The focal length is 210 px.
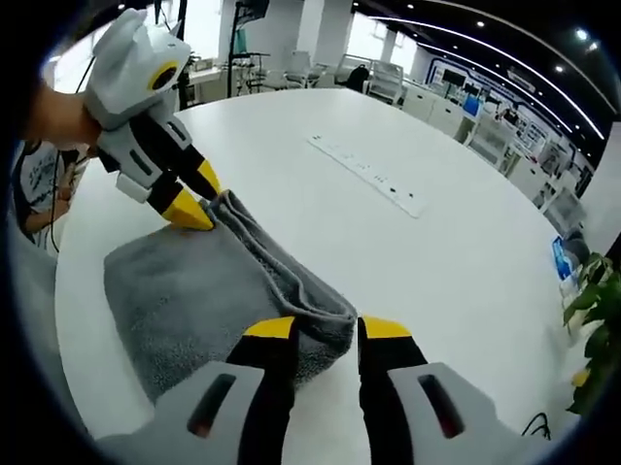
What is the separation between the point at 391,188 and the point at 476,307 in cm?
22.2

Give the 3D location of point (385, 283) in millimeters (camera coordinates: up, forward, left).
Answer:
(-54, 199, -77)

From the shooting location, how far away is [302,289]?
0.468 feet

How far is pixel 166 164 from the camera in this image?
15.7cm

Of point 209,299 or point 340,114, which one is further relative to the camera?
point 340,114

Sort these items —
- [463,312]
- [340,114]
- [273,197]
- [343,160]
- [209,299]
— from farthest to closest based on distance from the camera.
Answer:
[340,114]
[343,160]
[273,197]
[463,312]
[209,299]

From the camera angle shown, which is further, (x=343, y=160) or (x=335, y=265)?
(x=343, y=160)

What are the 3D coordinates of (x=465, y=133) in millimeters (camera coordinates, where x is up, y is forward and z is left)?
(1211, 1759, -1886)

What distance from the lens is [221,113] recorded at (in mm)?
490

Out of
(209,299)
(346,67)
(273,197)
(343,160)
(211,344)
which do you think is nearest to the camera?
(211,344)

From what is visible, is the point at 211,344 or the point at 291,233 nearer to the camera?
the point at 211,344

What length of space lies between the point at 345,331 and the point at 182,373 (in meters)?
0.121

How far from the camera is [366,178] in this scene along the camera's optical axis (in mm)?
319

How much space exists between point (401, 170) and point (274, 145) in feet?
0.815

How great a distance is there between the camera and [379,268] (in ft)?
0.693

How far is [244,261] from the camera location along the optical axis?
0.157m

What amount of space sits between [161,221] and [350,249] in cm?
24.5

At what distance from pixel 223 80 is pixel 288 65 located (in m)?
1.714

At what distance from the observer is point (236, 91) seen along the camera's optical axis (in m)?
1.724

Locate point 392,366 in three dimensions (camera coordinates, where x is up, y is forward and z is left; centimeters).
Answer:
(-5.1, 6.2, -3.0)

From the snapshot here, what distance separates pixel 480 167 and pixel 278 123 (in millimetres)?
631

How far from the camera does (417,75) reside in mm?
4476

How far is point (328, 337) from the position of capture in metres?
0.121
